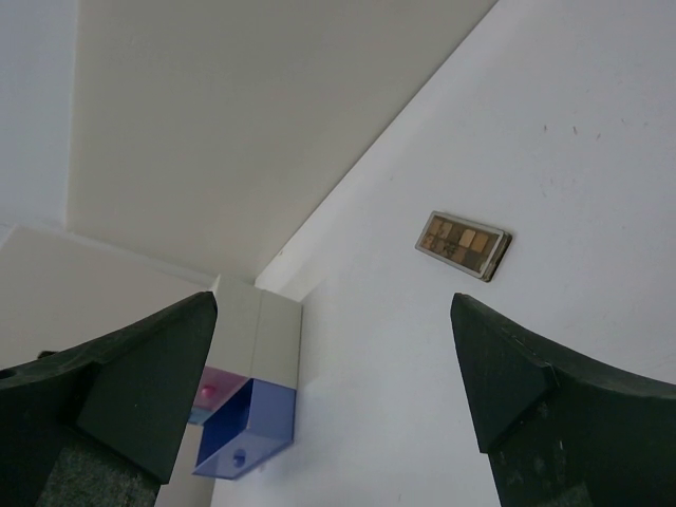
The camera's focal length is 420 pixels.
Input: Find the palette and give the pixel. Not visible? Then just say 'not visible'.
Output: (x=462, y=244)
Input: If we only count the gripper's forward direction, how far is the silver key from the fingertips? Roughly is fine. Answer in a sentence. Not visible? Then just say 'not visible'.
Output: not visible
